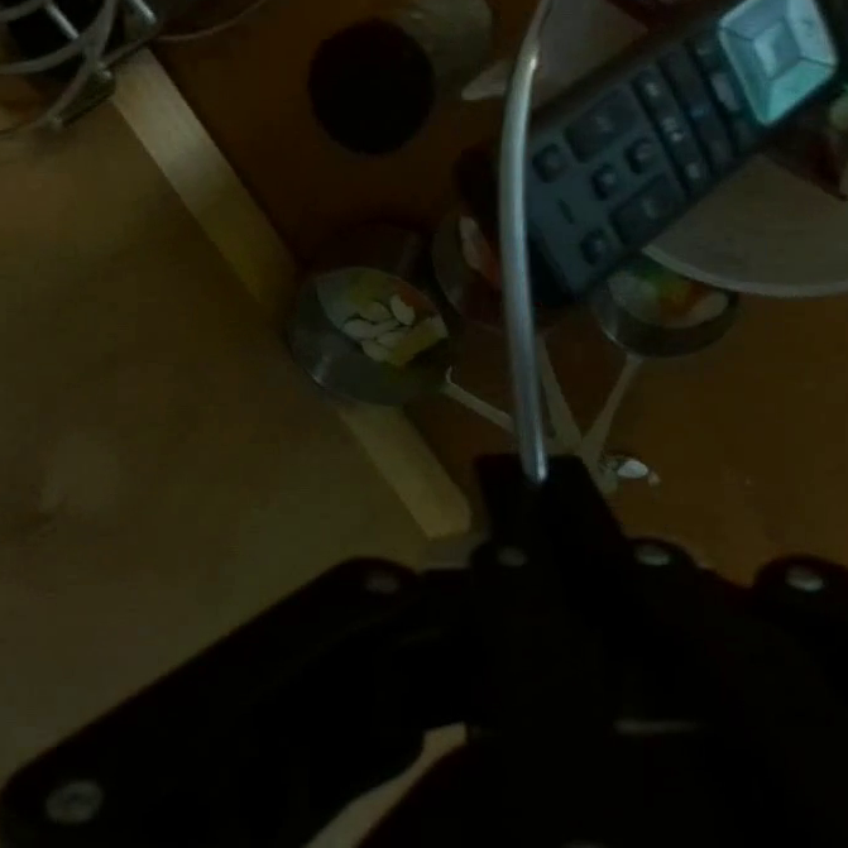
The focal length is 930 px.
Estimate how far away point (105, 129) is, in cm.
41.9
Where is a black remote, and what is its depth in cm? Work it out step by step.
Location: (666, 119)
Endpoints: (683, 15), (774, 128)
Apparent size = sqrt((774 - 683)^2 + (128 - 15)^2) = 145 px
Real size ≈ 4.2 cm
Distance = focal length * real size / apparent size = 930 * 4.2 / 145 = 26.9 cm
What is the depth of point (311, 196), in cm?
47.0
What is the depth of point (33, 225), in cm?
38.1
